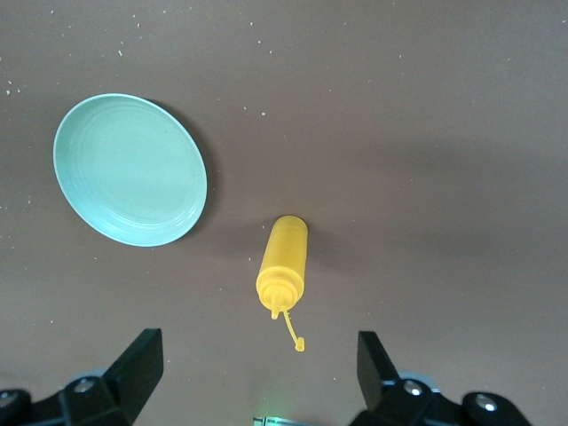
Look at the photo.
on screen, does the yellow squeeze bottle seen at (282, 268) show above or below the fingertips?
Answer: Above
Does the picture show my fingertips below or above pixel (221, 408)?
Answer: Above
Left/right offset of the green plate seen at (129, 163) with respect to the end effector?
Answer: Left 19.3 centimetres
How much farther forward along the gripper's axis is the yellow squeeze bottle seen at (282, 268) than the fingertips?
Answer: 17.0 centimetres
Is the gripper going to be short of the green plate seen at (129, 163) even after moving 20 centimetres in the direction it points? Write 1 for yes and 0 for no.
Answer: 1
